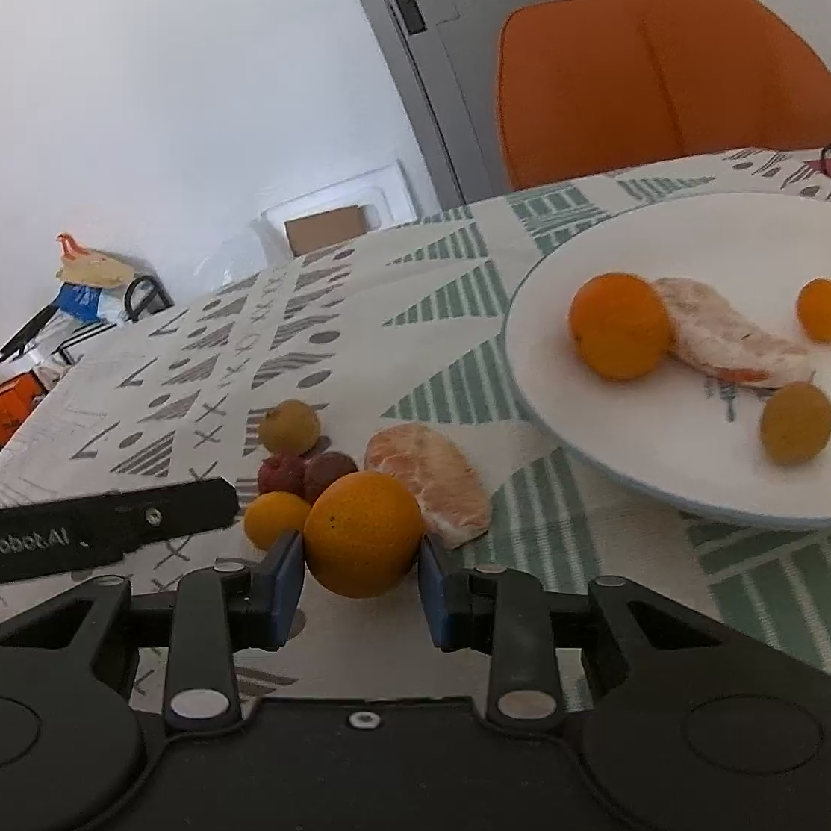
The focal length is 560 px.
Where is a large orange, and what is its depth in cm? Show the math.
Location: (364, 534)
Edge pixels: (340, 595), (383, 474)
Apparent size = √((383 - 340)² + (595 - 474)²) = 128 px
Real size ≈ 3.3 cm
Depth = focal length · real size / apparent size = 560 · 3.3 / 128 = 14.4 cm
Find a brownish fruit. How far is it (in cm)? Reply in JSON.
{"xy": [290, 425], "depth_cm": 24.7}
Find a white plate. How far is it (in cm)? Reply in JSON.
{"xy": [573, 431], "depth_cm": 16.1}
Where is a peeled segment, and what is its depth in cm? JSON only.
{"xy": [435, 480], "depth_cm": 19.4}
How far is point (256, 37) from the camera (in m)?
1.327
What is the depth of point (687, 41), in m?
0.497
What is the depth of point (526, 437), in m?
0.206
